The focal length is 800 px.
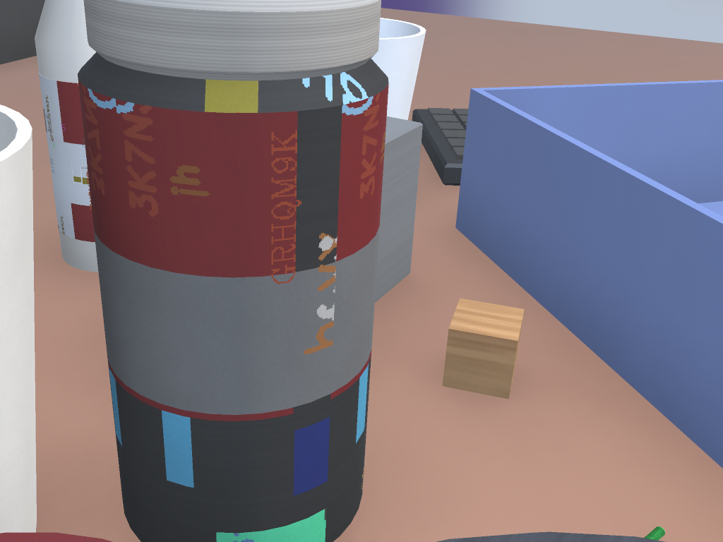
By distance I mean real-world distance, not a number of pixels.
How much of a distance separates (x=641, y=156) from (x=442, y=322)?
0.603 ft

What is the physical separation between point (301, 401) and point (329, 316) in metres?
0.022

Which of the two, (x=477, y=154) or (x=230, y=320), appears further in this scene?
(x=477, y=154)

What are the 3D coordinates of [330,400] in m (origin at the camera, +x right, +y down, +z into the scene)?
(-0.007, 0.031, 0.191)

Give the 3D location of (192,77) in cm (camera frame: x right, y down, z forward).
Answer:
(-3.2, -3.7, 15.2)

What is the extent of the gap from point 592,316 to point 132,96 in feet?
0.721

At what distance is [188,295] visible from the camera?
0.552ft

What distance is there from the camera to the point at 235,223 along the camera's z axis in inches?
6.32

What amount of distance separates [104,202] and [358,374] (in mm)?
73

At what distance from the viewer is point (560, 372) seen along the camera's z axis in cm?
30.6

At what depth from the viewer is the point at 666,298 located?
0.906ft

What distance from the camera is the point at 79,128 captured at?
0.333 metres

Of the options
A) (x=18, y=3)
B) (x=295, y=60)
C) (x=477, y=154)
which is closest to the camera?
(x=295, y=60)

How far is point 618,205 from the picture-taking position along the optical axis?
0.971 ft

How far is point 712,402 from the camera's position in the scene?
260 millimetres

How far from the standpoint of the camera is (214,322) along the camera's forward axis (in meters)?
0.170

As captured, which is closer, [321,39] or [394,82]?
[321,39]
